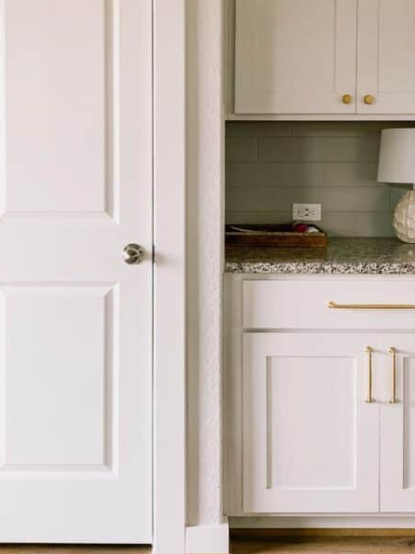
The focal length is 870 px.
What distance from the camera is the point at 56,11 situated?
2.55 meters

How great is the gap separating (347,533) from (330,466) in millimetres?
270

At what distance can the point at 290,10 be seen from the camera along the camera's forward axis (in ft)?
9.53

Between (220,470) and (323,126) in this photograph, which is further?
(323,126)

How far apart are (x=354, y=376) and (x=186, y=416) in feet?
1.77

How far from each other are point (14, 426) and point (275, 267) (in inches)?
37.0

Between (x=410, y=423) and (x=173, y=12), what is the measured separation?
146 cm

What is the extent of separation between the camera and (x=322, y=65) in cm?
294

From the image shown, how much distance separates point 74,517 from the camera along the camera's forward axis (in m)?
2.72

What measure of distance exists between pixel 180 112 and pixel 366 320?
869 millimetres

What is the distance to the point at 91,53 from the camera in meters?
2.56

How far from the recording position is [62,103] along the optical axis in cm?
258

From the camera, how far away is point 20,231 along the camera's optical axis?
2.61 m

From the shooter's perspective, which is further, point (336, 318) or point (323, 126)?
point (323, 126)

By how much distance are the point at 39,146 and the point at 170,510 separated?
3.85ft

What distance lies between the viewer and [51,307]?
2647mm

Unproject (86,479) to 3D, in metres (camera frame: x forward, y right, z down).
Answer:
(2.70, -0.37, 0.62)

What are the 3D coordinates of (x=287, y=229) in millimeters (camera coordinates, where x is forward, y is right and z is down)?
(3250, 296, -177)

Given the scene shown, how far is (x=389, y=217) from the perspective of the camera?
338 centimetres

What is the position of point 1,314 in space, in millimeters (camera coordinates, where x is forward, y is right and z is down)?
(2657, -629, 113)
